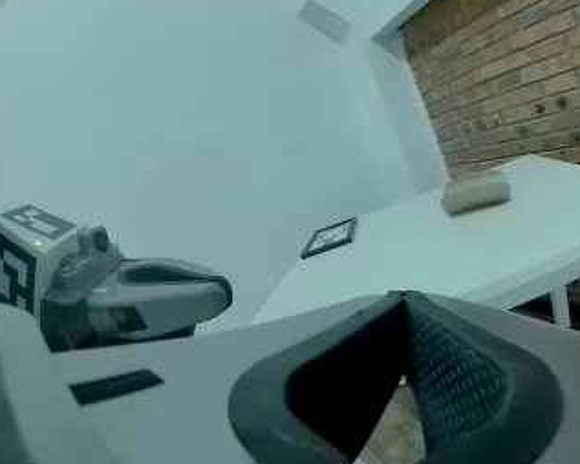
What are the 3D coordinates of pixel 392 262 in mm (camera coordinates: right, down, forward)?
(200, 68, 543)

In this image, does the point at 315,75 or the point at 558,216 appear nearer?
the point at 558,216

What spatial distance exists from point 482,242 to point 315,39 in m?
1.08

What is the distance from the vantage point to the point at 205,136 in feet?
3.27

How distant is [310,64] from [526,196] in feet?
3.20

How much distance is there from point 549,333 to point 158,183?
1.08m

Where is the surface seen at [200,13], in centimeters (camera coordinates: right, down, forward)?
(-42.3, -80.1, 91.8)

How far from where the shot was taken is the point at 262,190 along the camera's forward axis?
41.77 inches

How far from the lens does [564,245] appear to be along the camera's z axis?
27.1cm

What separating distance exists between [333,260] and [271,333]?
0.63 m

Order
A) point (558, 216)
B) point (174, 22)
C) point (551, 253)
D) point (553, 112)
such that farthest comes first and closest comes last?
point (174, 22) → point (553, 112) → point (558, 216) → point (551, 253)

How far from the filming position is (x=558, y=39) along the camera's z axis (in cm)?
38.3

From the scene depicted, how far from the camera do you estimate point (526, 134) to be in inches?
25.16

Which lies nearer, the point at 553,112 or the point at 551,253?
the point at 551,253

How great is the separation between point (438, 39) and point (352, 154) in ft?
1.99

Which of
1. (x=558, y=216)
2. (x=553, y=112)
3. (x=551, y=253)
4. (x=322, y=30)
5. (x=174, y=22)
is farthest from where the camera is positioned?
(x=322, y=30)

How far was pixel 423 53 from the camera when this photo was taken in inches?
34.53

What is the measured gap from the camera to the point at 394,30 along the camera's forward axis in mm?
932

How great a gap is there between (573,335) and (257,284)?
107.0cm

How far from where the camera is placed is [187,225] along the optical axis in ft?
3.35

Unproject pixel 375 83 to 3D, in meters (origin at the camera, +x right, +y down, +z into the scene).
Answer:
(0.317, -0.596, 0.966)

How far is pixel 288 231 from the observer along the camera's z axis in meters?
1.10
